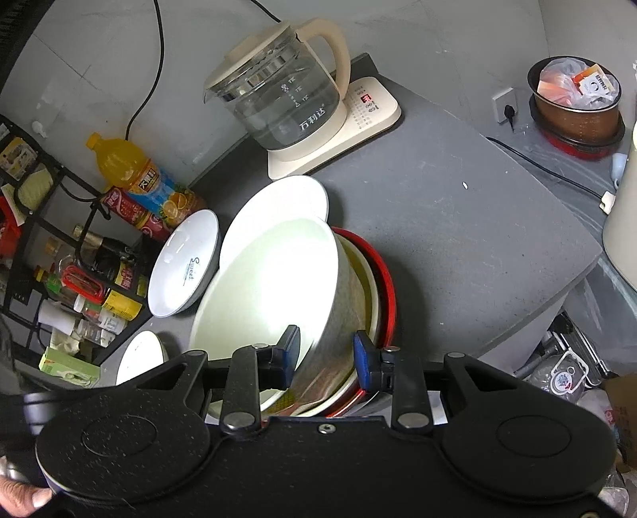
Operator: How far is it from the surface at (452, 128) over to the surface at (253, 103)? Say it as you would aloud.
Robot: Two hundred fifty-two millimetres
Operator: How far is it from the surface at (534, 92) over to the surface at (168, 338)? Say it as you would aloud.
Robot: Eight hundred twenty millimetres
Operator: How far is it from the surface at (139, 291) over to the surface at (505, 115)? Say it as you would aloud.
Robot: Nine hundred fifty-five millimetres
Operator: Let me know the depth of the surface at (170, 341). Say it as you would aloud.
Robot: Four hundred twenty-seven millimetres
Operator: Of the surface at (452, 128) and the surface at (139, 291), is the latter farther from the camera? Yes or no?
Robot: Yes
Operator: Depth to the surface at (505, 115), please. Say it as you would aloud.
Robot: Six hundred twenty-two millimetres
